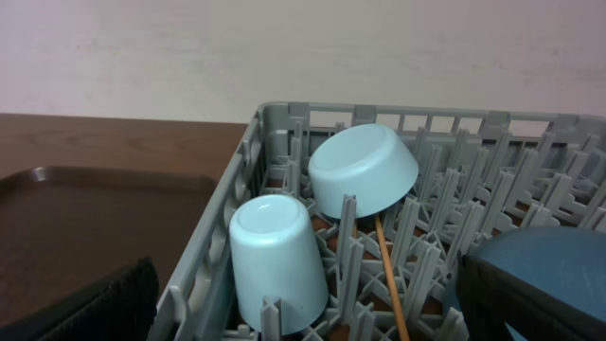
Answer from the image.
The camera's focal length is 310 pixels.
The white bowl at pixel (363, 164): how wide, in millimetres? About 102 mm.
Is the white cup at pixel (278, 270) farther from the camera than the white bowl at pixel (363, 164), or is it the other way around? The white bowl.
